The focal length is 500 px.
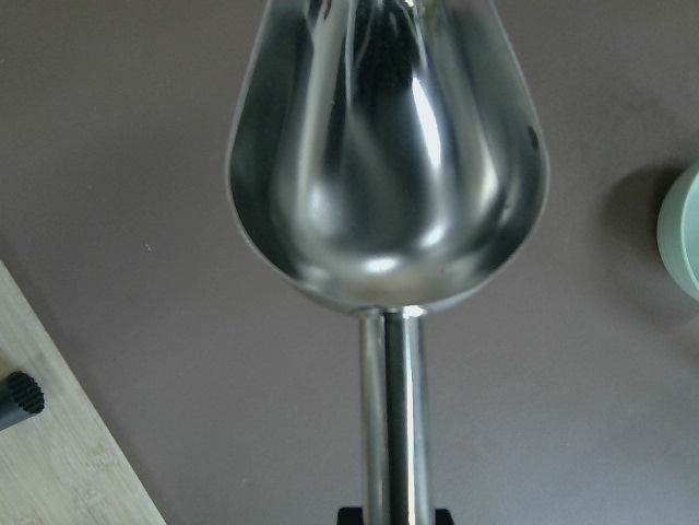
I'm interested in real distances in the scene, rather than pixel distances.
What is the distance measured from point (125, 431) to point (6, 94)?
0.26 metres

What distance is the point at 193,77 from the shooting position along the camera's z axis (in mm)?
371

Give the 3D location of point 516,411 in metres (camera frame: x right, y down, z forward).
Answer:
(0.135, 0.123, 0.412)

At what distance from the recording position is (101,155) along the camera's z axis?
14.33 inches

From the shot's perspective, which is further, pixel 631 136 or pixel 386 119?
pixel 631 136

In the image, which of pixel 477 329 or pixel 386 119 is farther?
pixel 477 329

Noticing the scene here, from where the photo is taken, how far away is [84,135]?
36.2 centimetres

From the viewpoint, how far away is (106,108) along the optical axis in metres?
0.36

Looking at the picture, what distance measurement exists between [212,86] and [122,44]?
69mm

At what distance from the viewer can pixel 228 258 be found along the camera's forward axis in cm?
37.8

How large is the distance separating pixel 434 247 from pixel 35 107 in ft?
1.14

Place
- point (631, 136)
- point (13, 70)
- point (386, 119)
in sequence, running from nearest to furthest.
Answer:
point (386, 119)
point (13, 70)
point (631, 136)

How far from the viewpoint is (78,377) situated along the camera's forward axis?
0.37 meters

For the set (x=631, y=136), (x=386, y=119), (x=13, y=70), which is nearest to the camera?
(x=386, y=119)

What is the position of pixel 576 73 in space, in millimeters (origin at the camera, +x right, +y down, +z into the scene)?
(183, -152, 410)

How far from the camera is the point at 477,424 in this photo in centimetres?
40.8

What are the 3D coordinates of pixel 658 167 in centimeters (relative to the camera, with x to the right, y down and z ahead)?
(25.7, -7.8, 42.2)

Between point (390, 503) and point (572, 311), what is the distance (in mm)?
358

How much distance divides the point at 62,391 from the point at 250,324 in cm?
13.5

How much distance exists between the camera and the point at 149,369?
14.67 inches

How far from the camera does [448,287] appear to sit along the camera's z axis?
132mm

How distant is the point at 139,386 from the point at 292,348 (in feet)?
0.38
